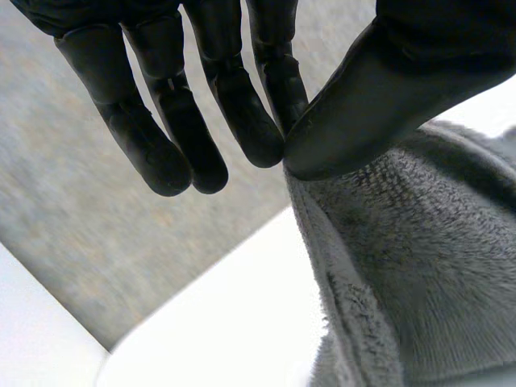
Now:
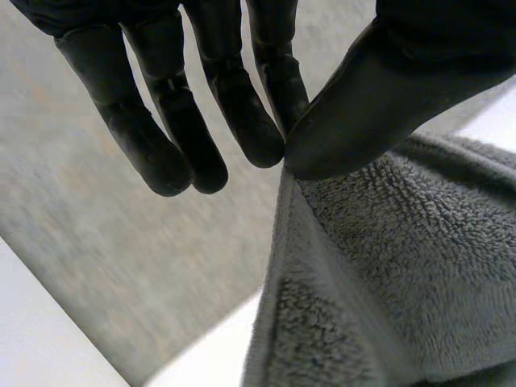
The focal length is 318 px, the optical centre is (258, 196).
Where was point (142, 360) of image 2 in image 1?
[112, 320]
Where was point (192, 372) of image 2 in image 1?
[161, 328]
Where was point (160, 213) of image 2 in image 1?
[127, 172]
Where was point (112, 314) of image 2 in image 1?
[80, 275]
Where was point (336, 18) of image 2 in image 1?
out of view
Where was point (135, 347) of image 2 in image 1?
[105, 307]
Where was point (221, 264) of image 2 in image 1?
[191, 224]
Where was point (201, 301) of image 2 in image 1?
[171, 261]
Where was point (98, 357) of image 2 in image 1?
[67, 317]
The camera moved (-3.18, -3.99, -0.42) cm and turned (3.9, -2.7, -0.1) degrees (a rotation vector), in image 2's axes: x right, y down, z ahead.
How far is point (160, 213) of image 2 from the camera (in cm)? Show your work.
In image 1: (127, 172)
Lens distortion: small
Without the rotation = (127, 172) rotated by (-3.9, 2.7, 0.1) degrees = (145, 194)
Shift in y = 194 - 213 = -19 px
Pixels from centre = 194 - 196 = -2 px
Depth = (focal length * move down - pixels from centre * move ahead) / shift = (318 * (-3.99) - (-2) * (-0.42)) / (-19) = (-1268.82 - 0.84) / (-19) = -1269.66 / (-19) = 66.8 cm
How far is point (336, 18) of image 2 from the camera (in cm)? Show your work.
In image 1: out of view, so can't triangulate
Estimated depth ~ 71.2 cm
